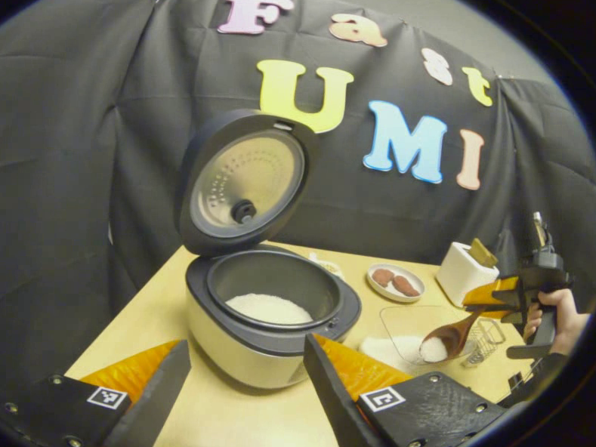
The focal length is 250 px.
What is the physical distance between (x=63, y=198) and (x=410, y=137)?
1.26 m

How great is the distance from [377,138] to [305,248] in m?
0.55

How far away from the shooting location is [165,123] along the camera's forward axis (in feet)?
2.25

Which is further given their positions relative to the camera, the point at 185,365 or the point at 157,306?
the point at 157,306

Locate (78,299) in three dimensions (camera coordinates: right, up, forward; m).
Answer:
(-0.761, -0.306, 0.543)

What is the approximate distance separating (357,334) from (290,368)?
28.1cm

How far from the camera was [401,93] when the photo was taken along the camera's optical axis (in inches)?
30.62

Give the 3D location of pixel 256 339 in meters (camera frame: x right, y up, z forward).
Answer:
(-0.043, -0.154, 0.249)

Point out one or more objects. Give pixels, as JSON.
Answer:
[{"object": "clear glass dish", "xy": [406, 333]}, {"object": "bench", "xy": [225, 416]}, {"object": "wooden spoon", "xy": [448, 337]}]

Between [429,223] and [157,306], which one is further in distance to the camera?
[429,223]

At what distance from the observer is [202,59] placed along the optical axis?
636 millimetres

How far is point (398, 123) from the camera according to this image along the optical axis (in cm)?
81.5

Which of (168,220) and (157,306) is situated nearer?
(157,306)

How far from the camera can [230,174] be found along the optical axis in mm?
329

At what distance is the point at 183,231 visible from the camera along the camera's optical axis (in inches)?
12.32

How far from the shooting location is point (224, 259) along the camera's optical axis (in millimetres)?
378

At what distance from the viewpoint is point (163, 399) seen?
0.223ft

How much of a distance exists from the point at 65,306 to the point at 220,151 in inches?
32.48
